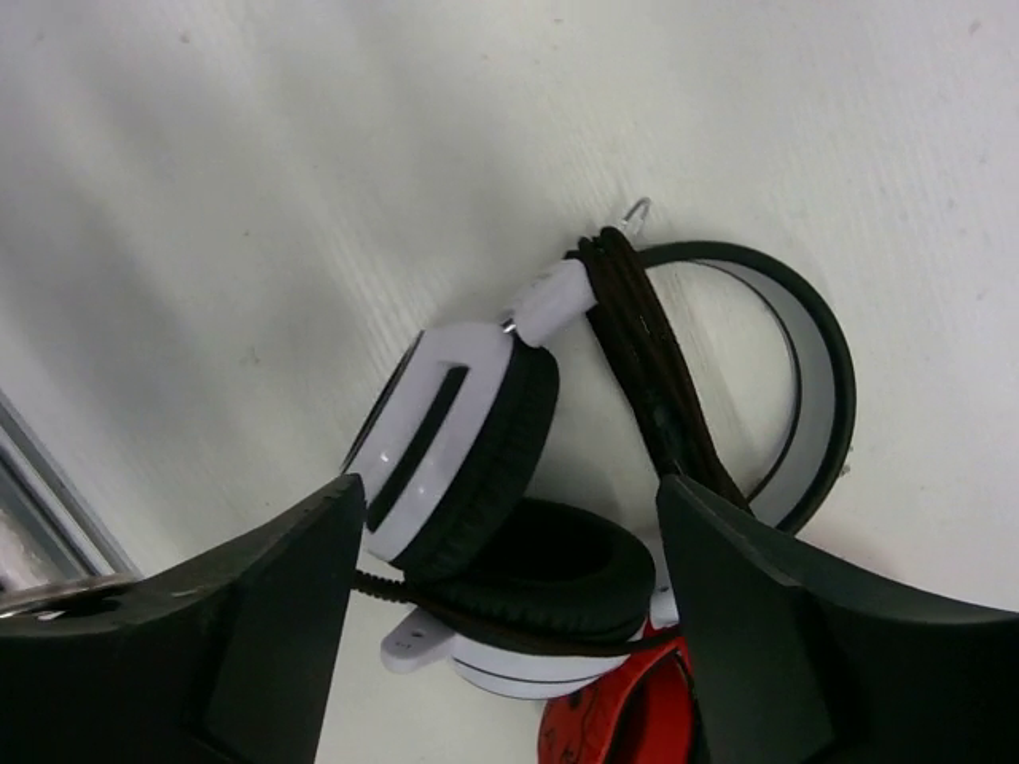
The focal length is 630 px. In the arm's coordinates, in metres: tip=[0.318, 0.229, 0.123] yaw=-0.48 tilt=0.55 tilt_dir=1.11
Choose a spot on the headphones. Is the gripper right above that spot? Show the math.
Headphones: pixel (443, 454)
Going straight down, the gripper lands at: (512, 415)
Gap right in the picture ≈ -0.021 m
Gap up in the picture ≈ -0.010 m
Picture right, in the arm's axes = (cos(yaw), sin(yaw)) = (cos(-0.48), sin(-0.48)) = (0.887, -0.462)
Picture up, in the arm's axes = (-sin(yaw), cos(yaw)) = (0.462, 0.887)
Move = gap right × picture right + gap up × picture up = -0.021 × (0.887, -0.462) + (-0.010) × (0.462, 0.887) = (-0.023, 0.001) m
Goal = tip + move = (0.318, 0.229) + (-0.023, 0.001) = (0.295, 0.230) m
Distance to move = √((-0.023)² + 0.001²) = 0.023 m
Lined up (within 0.02 m)? 0.023 ≥ 0.02, so no
